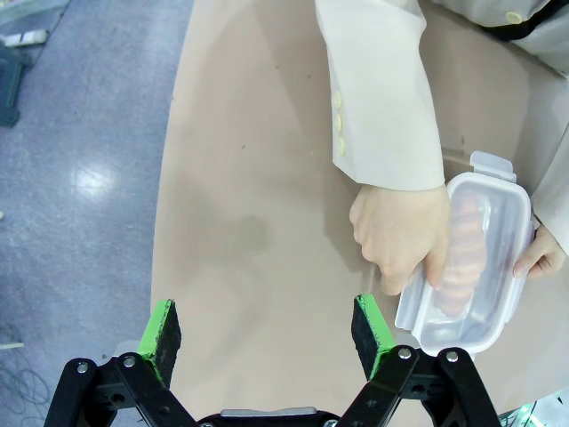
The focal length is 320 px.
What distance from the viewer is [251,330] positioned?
12.87 inches

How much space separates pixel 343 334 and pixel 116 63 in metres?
1.206

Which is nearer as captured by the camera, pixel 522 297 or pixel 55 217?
pixel 522 297

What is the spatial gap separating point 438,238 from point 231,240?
0.193m

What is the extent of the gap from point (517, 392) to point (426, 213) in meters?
0.476

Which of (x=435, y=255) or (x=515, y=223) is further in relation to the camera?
(x=515, y=223)

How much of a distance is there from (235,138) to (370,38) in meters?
0.154

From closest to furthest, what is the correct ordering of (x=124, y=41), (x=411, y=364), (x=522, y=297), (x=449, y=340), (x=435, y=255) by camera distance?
(x=411, y=364) → (x=435, y=255) → (x=449, y=340) → (x=522, y=297) → (x=124, y=41)

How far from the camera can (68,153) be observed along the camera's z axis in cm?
103.5

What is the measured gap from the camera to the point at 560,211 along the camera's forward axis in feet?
0.853

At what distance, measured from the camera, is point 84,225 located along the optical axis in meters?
1.071

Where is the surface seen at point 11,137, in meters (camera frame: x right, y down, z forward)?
(-1.171, -0.345, 0.991)

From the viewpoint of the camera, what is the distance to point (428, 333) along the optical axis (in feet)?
1.123

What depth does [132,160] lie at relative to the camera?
1063 millimetres

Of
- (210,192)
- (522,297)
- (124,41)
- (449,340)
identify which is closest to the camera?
(210,192)

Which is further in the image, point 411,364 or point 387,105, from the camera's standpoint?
point 387,105

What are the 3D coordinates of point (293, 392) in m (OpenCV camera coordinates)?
(0.011, 0.208, 0.346)

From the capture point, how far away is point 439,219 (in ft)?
0.817

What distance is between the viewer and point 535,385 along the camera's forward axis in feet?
1.376

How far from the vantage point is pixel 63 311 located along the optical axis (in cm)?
110.6

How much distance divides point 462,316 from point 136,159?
109.1cm

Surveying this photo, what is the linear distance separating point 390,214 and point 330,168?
8.7 centimetres

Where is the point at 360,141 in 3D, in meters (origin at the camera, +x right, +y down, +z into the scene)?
(0.057, -0.058, 0.235)
